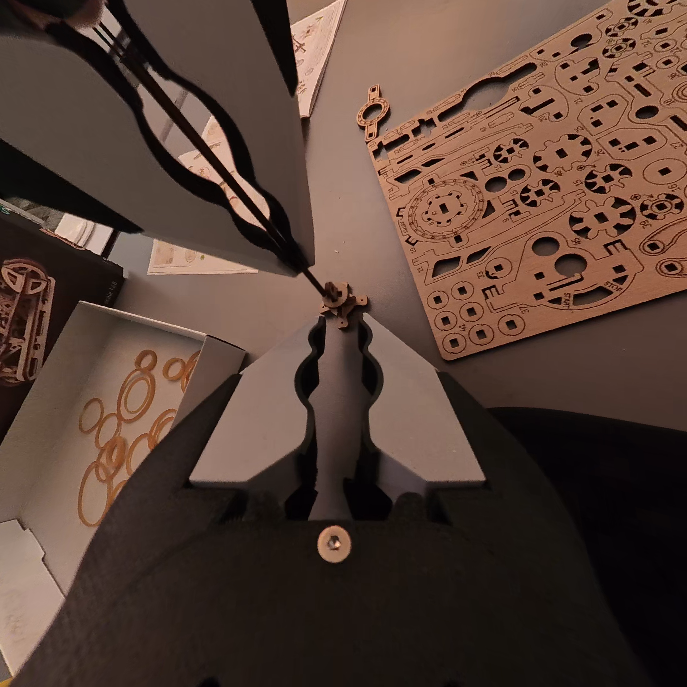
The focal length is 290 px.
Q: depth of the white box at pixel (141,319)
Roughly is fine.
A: Approx. 20 cm
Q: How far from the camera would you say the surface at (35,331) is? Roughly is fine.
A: Approx. 23 cm
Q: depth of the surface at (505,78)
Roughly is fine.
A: Approx. 17 cm
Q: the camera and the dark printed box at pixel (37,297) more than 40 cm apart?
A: No
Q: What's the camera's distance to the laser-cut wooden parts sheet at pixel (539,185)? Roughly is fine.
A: Approx. 14 cm
